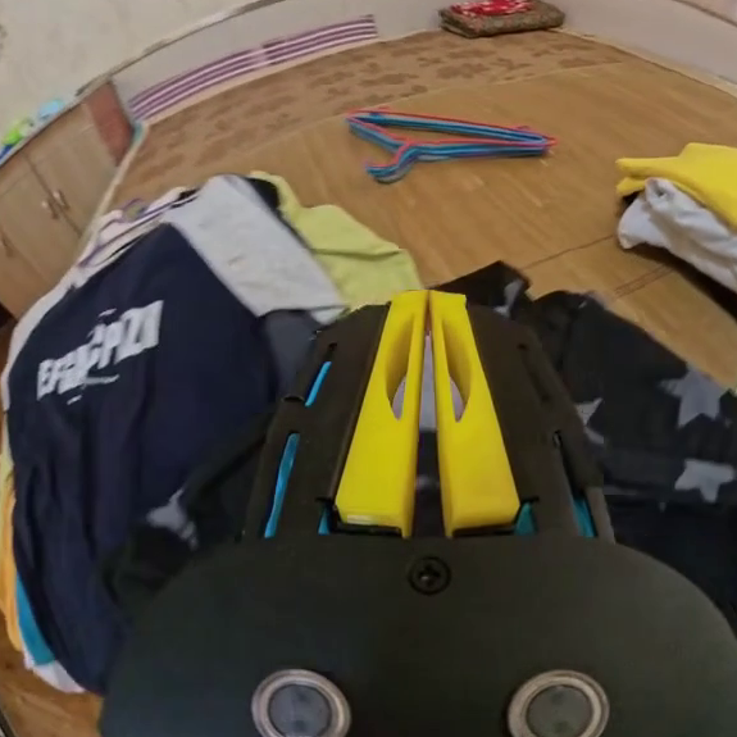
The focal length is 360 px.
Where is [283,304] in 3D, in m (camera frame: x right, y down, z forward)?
(-0.098, -0.070, 0.407)

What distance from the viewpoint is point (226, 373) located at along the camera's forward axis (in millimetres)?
358

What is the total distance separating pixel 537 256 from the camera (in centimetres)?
40.9

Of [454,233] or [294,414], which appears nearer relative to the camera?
[294,414]

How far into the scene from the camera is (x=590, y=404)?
0.887ft

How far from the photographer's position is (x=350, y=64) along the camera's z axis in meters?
1.089

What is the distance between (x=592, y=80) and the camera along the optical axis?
2.222 feet

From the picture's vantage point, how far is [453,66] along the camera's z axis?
35.36 inches

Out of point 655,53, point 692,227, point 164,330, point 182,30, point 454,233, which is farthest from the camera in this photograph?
point 182,30

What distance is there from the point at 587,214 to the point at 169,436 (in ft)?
1.968

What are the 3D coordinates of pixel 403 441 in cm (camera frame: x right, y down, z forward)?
(0.7, 1.6, 7.8)

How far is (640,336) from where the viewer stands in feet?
0.922

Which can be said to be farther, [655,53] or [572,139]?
[655,53]

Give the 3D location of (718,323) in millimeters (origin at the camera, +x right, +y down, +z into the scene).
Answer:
(404, -33, 288)

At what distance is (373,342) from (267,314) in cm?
32.8

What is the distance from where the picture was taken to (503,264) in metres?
0.340

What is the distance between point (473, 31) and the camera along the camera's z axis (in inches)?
40.65

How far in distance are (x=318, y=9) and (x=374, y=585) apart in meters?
1.914

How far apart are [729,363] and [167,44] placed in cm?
207.8

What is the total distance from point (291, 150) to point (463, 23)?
3.862 feet

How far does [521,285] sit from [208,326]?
33.3 centimetres

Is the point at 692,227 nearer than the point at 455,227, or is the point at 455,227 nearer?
the point at 692,227

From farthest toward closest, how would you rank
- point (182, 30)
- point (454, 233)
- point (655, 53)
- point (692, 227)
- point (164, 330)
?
1. point (182, 30)
2. point (655, 53)
3. point (454, 233)
4. point (164, 330)
5. point (692, 227)
